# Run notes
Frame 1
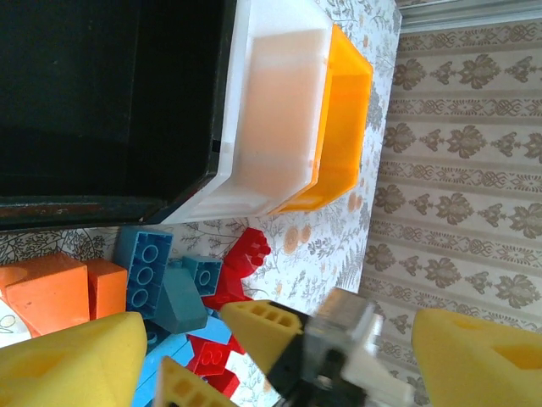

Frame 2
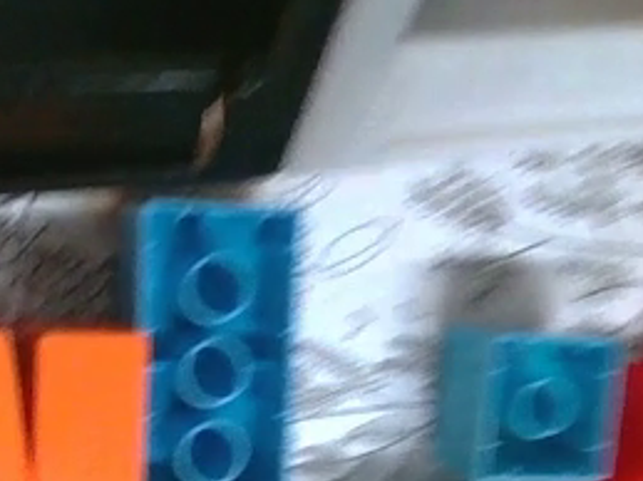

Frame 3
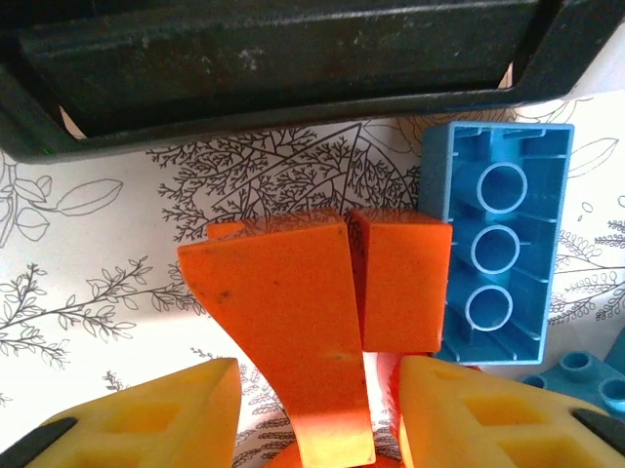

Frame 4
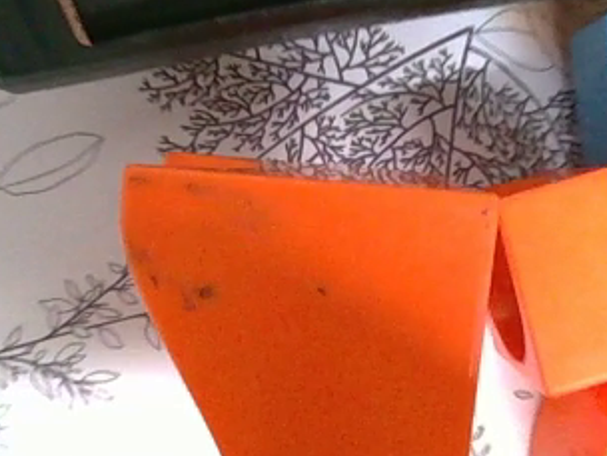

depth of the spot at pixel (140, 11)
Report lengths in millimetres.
108 mm

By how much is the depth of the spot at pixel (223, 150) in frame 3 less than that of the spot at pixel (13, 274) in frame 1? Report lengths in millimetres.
55 mm

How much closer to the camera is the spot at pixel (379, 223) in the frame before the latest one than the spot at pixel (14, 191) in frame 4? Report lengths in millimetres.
60 mm

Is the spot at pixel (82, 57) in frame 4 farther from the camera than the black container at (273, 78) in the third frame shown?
yes

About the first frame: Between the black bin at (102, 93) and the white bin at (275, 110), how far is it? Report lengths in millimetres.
148 mm

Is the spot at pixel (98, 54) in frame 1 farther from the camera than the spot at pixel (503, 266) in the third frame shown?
yes

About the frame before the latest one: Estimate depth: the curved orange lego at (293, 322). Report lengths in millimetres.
87 mm

